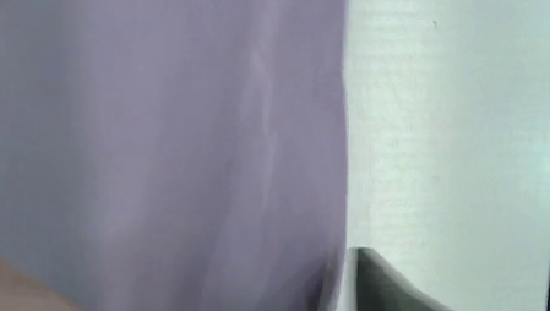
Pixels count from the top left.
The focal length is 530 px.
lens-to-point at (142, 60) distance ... 19.6 centimetres
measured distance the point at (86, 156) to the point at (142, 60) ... 4.0 centimetres
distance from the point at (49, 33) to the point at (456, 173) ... 16.8 centimetres
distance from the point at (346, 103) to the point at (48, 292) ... 13.5 centimetres
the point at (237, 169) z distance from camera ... 20.2 centimetres
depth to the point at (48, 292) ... 19.5 centimetres
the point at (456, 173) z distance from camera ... 22.3 centimetres
